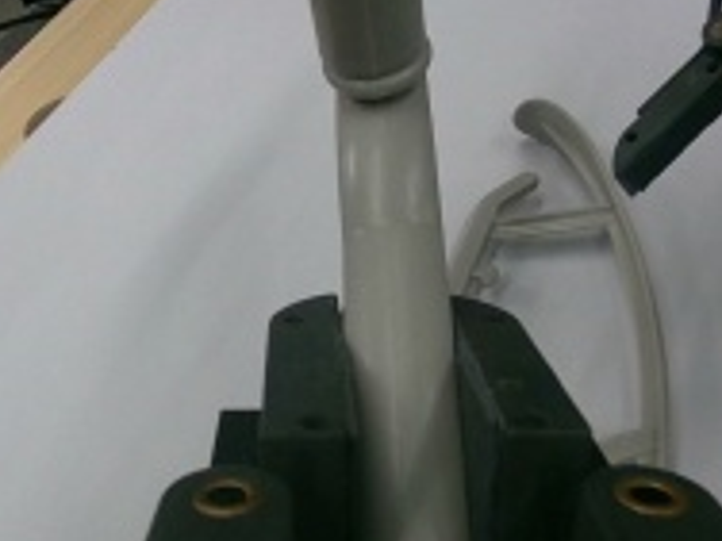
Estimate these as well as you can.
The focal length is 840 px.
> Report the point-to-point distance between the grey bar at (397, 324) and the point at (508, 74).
362 millimetres
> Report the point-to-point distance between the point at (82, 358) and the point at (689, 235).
268 millimetres
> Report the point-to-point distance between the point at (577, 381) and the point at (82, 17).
432 millimetres
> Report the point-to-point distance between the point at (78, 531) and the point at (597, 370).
211 millimetres
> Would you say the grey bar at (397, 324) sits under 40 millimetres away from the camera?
no
